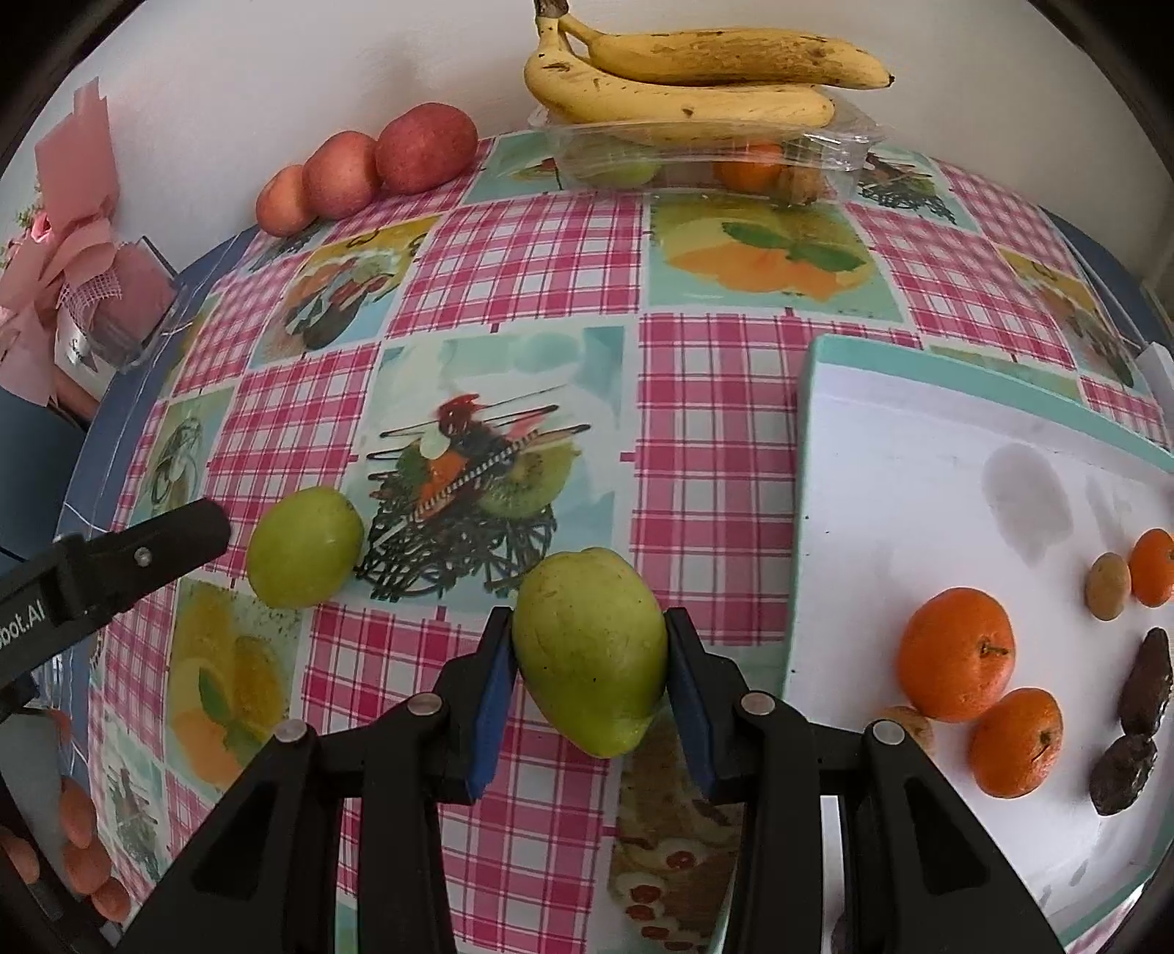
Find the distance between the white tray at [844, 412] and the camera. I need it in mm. The depth of the white tray at [844, 412] is 140 millimeters.
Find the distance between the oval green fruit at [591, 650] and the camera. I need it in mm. The depth of the oval green fruit at [591, 650] is 94 millimeters.
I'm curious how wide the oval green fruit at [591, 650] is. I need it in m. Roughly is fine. The true width of the oval green fruit at [591, 650] is 0.04 meters.
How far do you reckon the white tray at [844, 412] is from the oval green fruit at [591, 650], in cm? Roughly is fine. Taking depth into account, the white tray at [844, 412] and the oval green fruit at [591, 650] are 12 centimeters apart.
